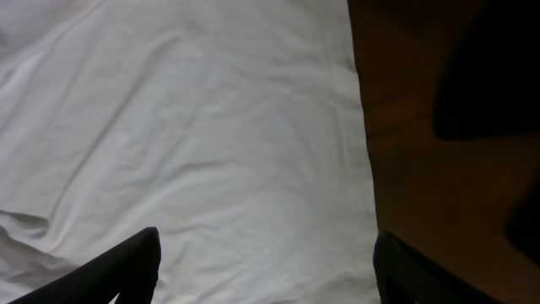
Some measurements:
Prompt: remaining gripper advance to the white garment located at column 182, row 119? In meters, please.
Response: 0.181m

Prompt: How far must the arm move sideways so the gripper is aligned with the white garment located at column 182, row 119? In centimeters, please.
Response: 8.3cm left

